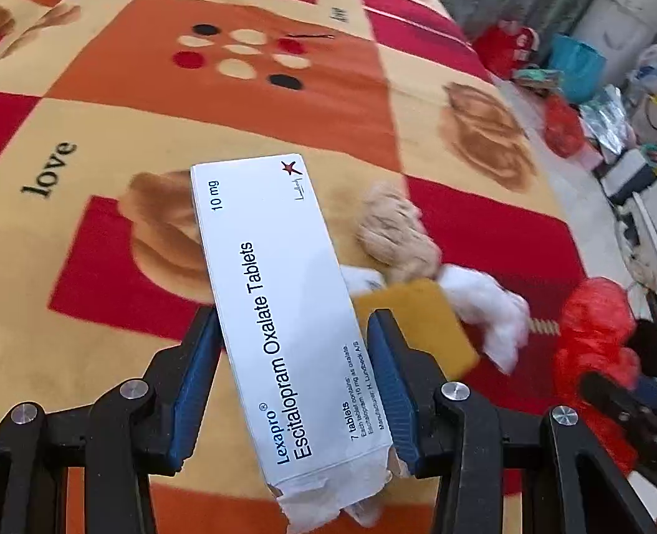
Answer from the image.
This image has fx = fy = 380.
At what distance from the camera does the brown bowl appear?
No brown bowl in view
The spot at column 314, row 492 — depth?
9.6 cm
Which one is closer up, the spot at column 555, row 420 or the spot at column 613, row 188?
The spot at column 555, row 420
